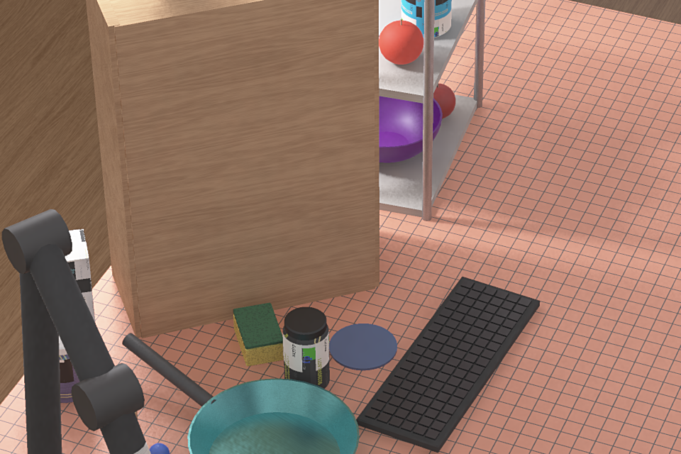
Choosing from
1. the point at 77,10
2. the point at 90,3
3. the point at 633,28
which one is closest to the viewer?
the point at 90,3

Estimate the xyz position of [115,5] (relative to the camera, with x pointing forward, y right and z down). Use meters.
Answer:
(3.190, -0.308, -0.303)

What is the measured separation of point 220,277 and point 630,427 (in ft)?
2.115

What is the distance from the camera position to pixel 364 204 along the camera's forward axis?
3469mm

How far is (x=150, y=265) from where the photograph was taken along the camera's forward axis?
341.4cm

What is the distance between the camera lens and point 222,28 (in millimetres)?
3202

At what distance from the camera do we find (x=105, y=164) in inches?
135.46

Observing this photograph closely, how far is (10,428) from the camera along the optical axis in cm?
334.2

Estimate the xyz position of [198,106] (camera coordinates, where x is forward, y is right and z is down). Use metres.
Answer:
(3.269, -0.198, -0.169)

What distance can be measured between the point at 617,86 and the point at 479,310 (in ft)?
2.166

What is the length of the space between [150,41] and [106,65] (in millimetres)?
94

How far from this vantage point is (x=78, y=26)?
5.708 m

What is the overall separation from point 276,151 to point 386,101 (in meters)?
0.556

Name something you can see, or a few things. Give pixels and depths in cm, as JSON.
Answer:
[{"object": "sponge", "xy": [258, 334], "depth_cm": 343.5}, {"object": "coaster", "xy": [362, 347], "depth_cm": 346.5}]

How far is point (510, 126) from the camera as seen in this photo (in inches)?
153.66

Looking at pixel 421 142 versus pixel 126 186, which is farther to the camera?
pixel 421 142

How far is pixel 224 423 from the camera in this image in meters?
3.330

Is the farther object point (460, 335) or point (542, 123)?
point (542, 123)
